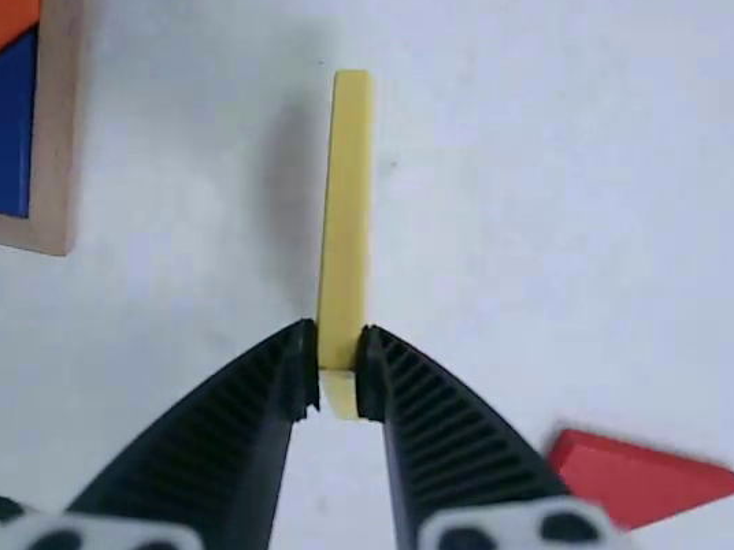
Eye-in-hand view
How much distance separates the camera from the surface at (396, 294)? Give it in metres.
That's 0.184 metres.
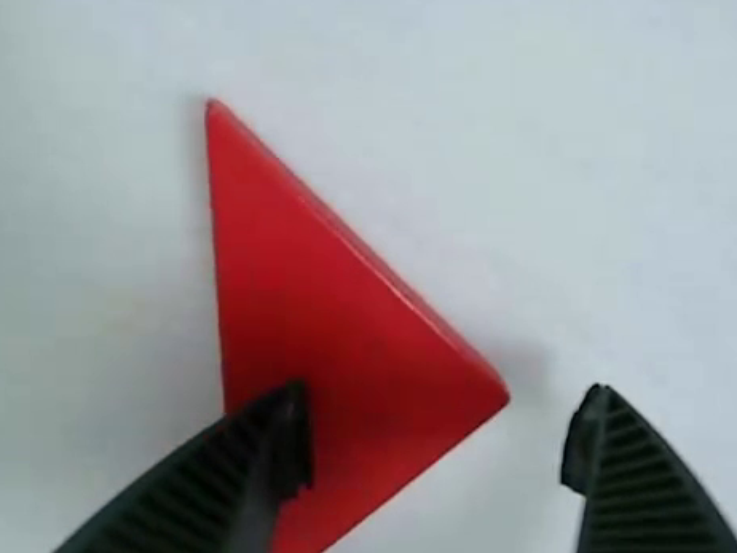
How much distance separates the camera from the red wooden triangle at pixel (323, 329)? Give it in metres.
That's 0.126 metres.
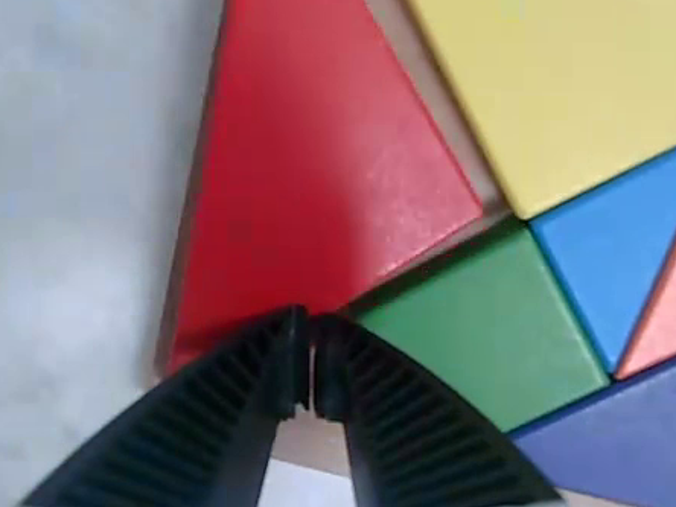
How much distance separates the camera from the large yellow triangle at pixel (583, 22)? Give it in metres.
That's 0.103 metres.
